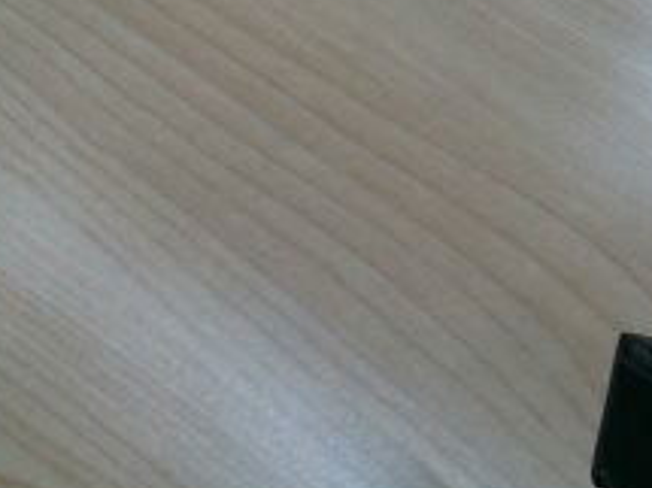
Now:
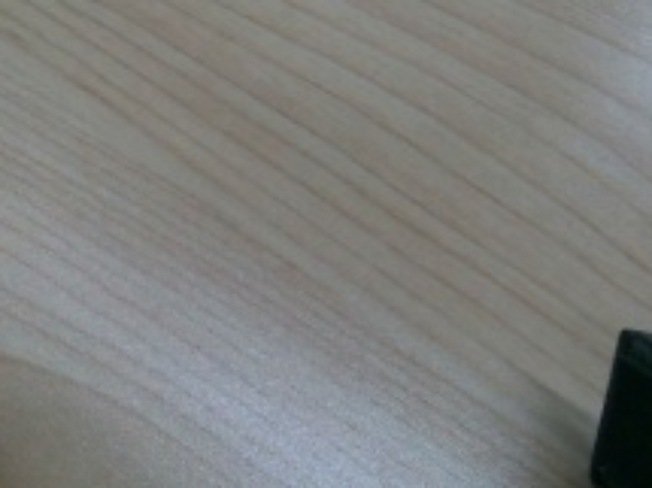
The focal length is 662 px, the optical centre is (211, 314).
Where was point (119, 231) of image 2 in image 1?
[110, 370]
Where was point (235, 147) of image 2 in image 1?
[209, 295]
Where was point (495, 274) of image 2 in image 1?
[414, 421]
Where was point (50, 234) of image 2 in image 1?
[53, 371]
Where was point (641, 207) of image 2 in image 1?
[541, 364]
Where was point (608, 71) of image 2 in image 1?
[529, 233]
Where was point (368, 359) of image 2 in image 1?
out of view
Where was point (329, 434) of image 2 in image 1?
out of view
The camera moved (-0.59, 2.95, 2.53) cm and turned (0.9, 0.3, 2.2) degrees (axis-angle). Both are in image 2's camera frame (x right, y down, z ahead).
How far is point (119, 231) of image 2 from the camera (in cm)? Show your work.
In image 1: (110, 370)
Lens distortion: small
Without the rotation = (110, 370) rotated by (-0.9, -0.3, -2.2) degrees = (109, 384)
Shift in y = 384 − 231 = 153 px
Pixels from centre = 384 − 314 = 70 px
Depth = (focal length × move down − pixels from centre × move ahead) / shift = (662 × 2.95 − 70 × 2.53) / 153 = (1952.9 − 177.1) / 153 = 1775.8 / 153 = 11.6 cm
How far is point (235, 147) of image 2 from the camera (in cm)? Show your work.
In image 1: (209, 295)
Lens distortion: small
Without the rotation = (209, 295) rotated by (-0.9, -0.3, -2.2) degrees = (205, 306)
Shift in y = 306 − 147 = 159 px
Pixels from centre = 306 − 314 = -8 px
Depth = (focal length × move down − pixels from centre × move ahead) / shift = (662 × 2.95 − (-8) × 2.53) / 159 = (1952.9 − (-20.24)) / 159 = 1973.14 / 159 = 12.4 cm
